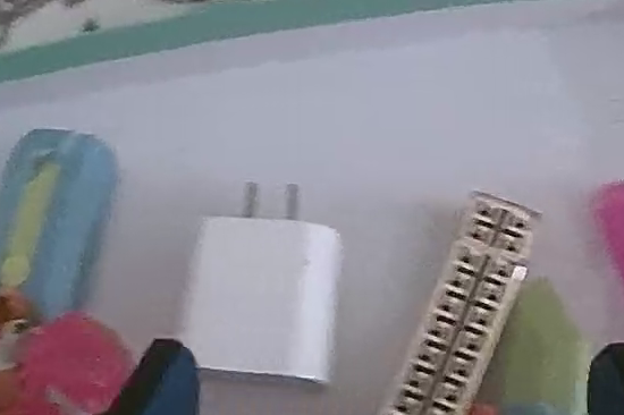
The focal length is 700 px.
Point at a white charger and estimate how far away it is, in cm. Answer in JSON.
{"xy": [271, 296], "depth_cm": 17.2}
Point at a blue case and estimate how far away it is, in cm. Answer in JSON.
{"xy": [57, 206], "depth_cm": 19.8}
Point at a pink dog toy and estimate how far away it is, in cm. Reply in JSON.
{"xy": [10, 388], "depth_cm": 13.6}
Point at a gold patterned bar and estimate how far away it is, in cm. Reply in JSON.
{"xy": [453, 332], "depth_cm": 17.7}
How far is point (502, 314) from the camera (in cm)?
17.8
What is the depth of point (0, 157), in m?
0.224
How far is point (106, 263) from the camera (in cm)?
20.6
